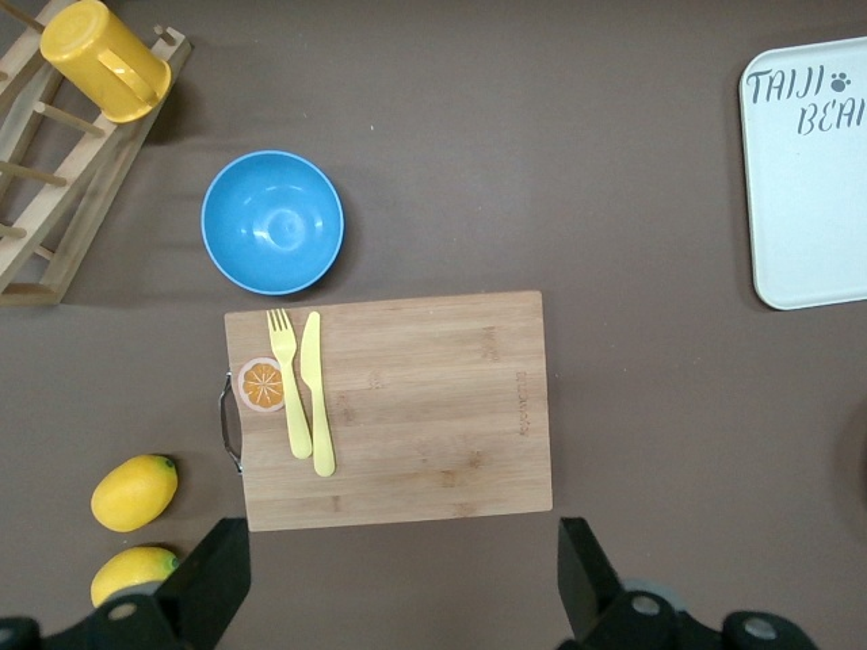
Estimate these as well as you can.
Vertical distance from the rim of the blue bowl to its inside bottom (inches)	1.5
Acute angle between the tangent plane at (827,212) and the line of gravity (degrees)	89
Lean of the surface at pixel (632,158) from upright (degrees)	90
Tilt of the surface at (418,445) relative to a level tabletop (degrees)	1
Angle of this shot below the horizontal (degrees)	86
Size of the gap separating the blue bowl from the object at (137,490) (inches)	7.9
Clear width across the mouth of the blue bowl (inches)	4.9
